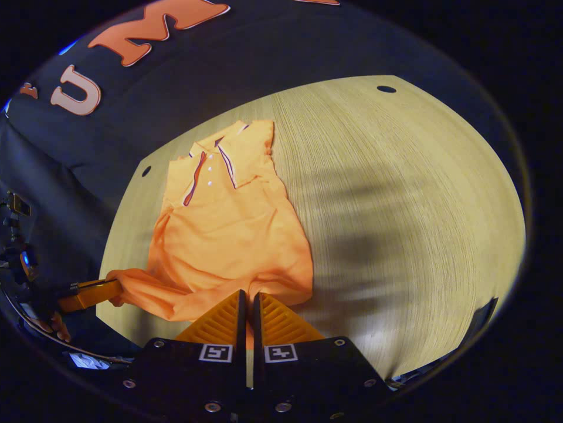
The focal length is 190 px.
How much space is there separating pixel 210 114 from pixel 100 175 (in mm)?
553

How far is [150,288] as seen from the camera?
0.573 ft

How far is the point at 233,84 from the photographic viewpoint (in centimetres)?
43.1

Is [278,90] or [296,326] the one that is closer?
[296,326]

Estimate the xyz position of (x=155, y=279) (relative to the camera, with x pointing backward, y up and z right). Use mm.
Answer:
(-208, -110, -174)

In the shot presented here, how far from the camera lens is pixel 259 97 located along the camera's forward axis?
496mm

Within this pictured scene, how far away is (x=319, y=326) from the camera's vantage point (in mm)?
158

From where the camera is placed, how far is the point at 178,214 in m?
0.307

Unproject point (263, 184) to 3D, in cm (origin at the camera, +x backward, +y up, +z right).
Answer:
(-28.0, 4.5, -2.7)

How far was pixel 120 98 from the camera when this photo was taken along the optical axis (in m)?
0.334

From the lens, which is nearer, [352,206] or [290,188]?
[352,206]

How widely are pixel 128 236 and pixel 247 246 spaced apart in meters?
0.368

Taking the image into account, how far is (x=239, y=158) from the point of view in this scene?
33.5cm

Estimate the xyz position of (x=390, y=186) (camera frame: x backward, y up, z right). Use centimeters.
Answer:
(-21.3, 3.6, 14.2)

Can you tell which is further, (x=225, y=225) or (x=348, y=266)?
(x=225, y=225)

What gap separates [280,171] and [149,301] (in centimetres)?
28.0

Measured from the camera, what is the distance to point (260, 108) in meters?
0.458

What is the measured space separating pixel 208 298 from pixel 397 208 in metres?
0.238

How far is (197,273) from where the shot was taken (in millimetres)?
221

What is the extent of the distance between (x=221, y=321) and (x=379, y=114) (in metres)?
0.416

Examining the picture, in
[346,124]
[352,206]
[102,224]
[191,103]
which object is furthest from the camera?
[102,224]

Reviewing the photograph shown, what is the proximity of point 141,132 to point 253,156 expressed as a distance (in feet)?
1.843

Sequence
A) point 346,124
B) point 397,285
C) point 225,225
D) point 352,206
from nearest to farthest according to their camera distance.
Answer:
point 397,285
point 352,206
point 225,225
point 346,124
